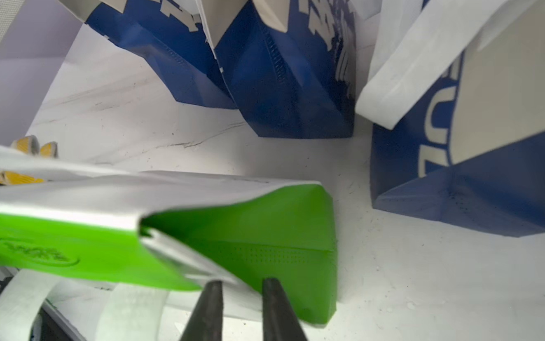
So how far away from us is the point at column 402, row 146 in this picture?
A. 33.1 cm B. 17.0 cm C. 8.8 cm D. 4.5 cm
B
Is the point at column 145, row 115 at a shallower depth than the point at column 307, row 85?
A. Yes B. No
B
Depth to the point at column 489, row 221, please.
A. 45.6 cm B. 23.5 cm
B
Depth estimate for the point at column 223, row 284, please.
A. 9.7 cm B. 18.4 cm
A
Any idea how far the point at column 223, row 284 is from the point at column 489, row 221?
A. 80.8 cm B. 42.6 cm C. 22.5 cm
C
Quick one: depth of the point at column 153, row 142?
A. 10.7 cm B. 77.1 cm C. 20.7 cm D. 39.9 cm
D
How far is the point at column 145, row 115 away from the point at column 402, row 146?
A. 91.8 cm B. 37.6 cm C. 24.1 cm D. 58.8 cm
B
